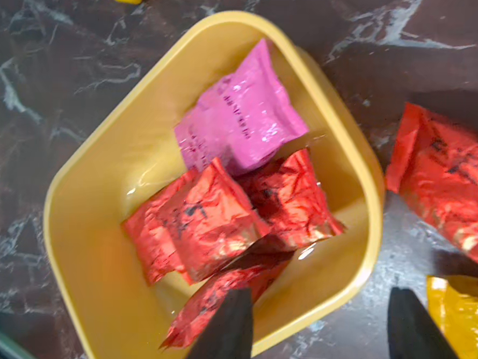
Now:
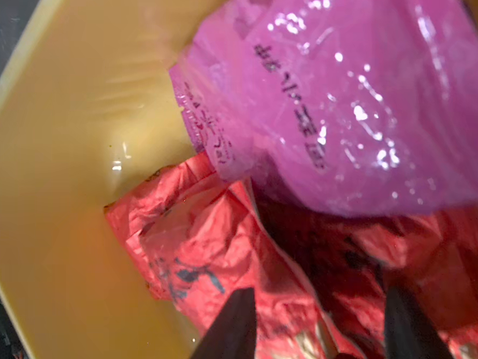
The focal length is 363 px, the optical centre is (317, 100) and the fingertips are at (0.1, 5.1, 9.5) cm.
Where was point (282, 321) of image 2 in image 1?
[235, 226]
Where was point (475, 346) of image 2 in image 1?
[320, 225]
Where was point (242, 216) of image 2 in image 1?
[217, 174]
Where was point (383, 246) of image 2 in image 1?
[278, 181]
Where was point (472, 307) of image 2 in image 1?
[315, 206]
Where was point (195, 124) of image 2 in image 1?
[190, 150]
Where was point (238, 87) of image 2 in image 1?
[216, 117]
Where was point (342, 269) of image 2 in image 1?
[262, 201]
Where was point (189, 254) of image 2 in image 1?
[192, 196]
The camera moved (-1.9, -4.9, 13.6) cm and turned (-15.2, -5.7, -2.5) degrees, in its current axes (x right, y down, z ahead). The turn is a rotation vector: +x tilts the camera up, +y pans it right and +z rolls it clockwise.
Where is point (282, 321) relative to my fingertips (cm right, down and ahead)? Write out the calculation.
Same point in image 1: (235, 226)
Lens distortion: small
Without the rotation = (235, 226) rotated by (15.2, 5.7, 2.5) degrees = (273, 121)
Disparity in y = 121 - 321 = -200 px
Pixels from centre = 121 - 100 = 21 px
Depth = (focal length × move down - pixels from centre × move ahead) / disparity = (363 × (-4.9) - 21 × 13.6) / (-200) = (-1778.7 - 285.6) / (-200) = -2064.3 / (-200) = 10.3 cm
Right of the camera ≈ -1.0 cm
Down from the camera ≈ 5.9 cm
From the fingertips = (right, down, depth) - fingertips = (-1.0, 5.9, 10.3) - (0.1, 5.1, 9.5) = (-1.1, 0.8, 0.8) cm
Would the fingertips close on that exact spot? maybe
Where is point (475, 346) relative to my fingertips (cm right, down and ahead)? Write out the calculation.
Same point in image 1: (320, 225)
Lens distortion: small
Without the rotation = (320, 225) rotated by (15.2, 5.7, 2.5) degrees = (352, 125)
Disparity in y = 125 - 346 = -221 px
Pixels from centre = 125 - 100 = 25 px
Depth = (focal length × move down - pixels from centre × move ahead) / disparity = (363 × (-4.9) - 25 × 13.6) / (-221) = (-1778.7 - 340) / (-221) = -2118.7 / (-221) = 9.6 cm
Right of the camera ≈ 4.2 cm
Down from the camera ≈ 6.1 cm
From the fingertips = (right, down, depth) - fingertips = (4.2, 6.1, 9.6) - (0.1, 5.1, 9.5) = (4.1, 1.0, 0.1) cm
Would the fingertips close on that exact spot? maybe
